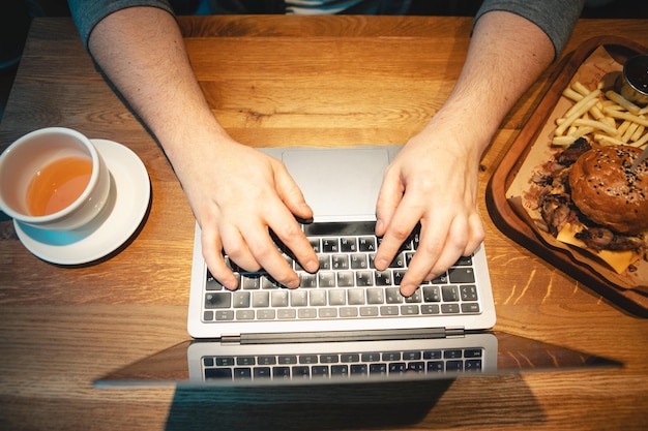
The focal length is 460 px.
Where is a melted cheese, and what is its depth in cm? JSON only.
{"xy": [602, 254], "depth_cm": 48.6}
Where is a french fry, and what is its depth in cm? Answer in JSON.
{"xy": [575, 116], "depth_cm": 53.3}
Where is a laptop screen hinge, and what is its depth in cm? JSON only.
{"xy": [340, 336], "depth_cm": 44.7}
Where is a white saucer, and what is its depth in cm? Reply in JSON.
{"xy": [106, 221], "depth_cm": 48.0}
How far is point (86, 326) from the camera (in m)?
0.462
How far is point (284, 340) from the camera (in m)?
0.442
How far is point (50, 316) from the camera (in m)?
0.464
